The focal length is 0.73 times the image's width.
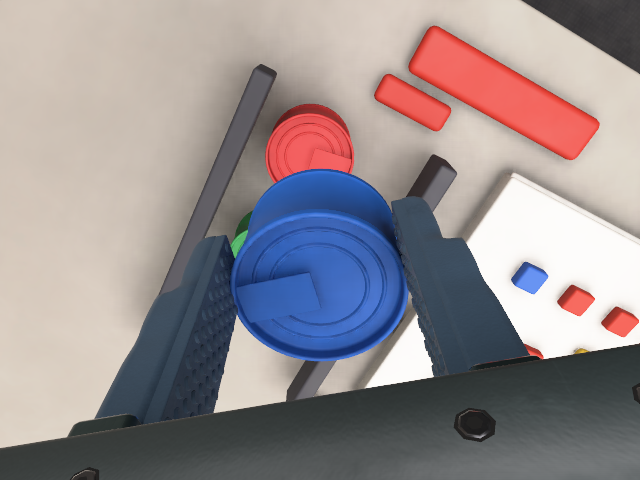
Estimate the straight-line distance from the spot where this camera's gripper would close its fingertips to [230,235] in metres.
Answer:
0.203

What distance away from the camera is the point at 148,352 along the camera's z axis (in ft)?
0.340

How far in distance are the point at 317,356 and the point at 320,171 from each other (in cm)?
6.1

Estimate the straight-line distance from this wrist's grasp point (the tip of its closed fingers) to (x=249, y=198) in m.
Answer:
0.189

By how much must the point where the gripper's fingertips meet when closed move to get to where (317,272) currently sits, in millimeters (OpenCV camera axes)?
(1, 8, -10)

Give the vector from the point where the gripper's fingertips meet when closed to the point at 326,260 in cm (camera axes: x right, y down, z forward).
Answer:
(0.4, 0.5, -1.2)

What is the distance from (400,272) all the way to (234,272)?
0.049 meters

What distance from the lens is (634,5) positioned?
3.136ft

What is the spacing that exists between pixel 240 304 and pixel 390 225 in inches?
2.12

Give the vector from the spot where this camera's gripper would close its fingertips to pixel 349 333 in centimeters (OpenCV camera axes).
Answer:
(1.1, 2.9, 0.0)

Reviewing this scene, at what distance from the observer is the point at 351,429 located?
6.0 cm

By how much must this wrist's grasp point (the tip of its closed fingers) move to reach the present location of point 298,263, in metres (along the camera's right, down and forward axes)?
(-0.005, 0.006, -0.011)

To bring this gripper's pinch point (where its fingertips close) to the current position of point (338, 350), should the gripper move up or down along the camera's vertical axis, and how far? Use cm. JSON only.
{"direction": "down", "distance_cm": 3.5}

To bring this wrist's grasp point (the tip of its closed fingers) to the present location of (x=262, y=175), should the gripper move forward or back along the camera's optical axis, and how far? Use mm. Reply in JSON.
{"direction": "forward", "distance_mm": 174}

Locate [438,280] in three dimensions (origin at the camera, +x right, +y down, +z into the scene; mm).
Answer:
(26, 9, 104)

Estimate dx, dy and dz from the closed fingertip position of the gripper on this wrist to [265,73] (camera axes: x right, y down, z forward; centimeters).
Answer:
(-2.8, -9.2, 10.5)

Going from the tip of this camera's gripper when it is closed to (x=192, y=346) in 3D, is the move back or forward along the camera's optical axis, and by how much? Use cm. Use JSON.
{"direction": "back", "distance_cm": 4.5}

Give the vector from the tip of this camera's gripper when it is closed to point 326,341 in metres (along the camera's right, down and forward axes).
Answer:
(0.004, 0.032, 0.003)

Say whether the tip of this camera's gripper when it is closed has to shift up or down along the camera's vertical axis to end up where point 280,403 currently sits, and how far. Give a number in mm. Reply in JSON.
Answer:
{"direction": "down", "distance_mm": 21}

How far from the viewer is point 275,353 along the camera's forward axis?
39.0 centimetres
